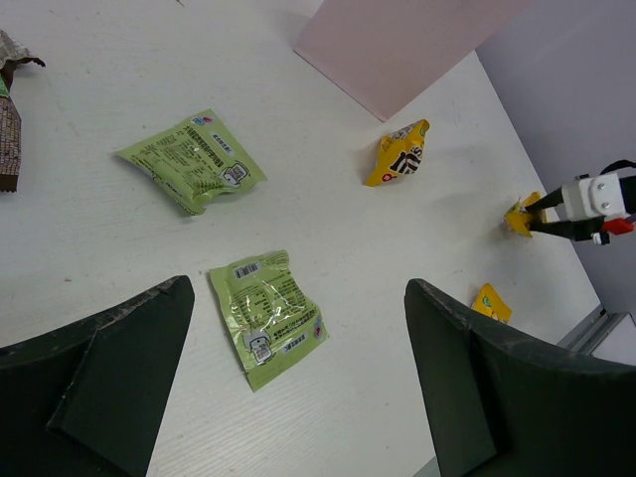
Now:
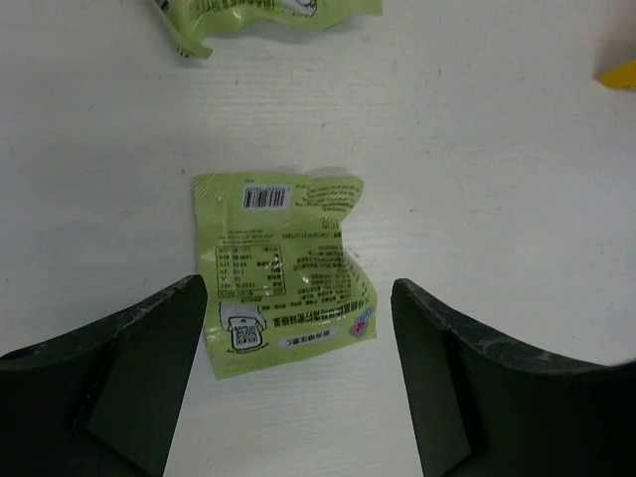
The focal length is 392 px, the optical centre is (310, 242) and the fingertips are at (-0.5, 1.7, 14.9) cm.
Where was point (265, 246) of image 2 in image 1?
[256, 293]
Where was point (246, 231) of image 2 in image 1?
[243, 289]
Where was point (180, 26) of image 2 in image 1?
[189, 201]
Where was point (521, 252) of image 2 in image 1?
[376, 269]
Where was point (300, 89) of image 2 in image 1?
[242, 221]
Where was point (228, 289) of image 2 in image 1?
[244, 326]
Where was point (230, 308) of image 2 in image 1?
[248, 335]
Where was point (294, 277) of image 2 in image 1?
[276, 304]
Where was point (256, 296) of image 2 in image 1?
[261, 322]
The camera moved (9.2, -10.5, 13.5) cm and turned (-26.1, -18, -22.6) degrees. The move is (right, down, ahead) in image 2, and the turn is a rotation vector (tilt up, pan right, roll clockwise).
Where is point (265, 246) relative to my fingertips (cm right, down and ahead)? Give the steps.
In image 1: (256, 293)
Lens distortion: small
Without the rotation = (256, 293) rotated by (26.1, 18, 22.6) degrees = (400, 112)
Shift in x = 400 - 265 = 135 px
Pixels from centre = 400 - 310 = 90 px
Depth = (focal length * move right - pixels from centre * move ahead) / shift = (392 * 9.2 - 90 * 13.5) / 135 = (3606.4 - 1215) / 135 = 2391.4 / 135 = 17.7 cm
Right of the camera = (x - centre x) * depth / focal length = (265 - 310) * 17.7 / 392 = -2.0 cm
Down from the camera = (y - centre y) * depth / focal length = (246 - 242) * 17.7 / 392 = 0.2 cm
From the fingertips = (right, down, depth) - fingertips = (-2.0, 0.2, 17.7) - (-0.5, 1.7, 14.9) = (-1.5, -1.5, 2.8) cm
Between the fingers? no
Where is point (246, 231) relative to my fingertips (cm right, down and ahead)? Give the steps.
In image 1: (243, 289)
Lens distortion: small
Without the rotation = (243, 289) rotated by (26.1, 18, 22.6) degrees = (389, 102)
Shift in x = 389 - 246 = 143 px
Pixels from centre = 389 - 310 = 79 px
Depth = (focal length * move right - pixels from centre * move ahead) / shift = (392 * 9.2 - 79 * 13.5) / 143 = (3606.4 - 1066.5) / 143 = 2539.9 / 143 = 17.8 cm
Right of the camera = (x - centre x) * depth / focal length = (246 - 310) * 17.8 / 392 = -2.9 cm
Down from the camera = (y - centre y) * depth / focal length = (231 - 242) * 17.8 / 392 = -0.5 cm
From the fingertips = (right, down, depth) - fingertips = (-2.9, -0.5, 17.8) - (-0.5, 1.7, 14.9) = (-2.4, -2.2, 2.9) cm
Between the fingers? no
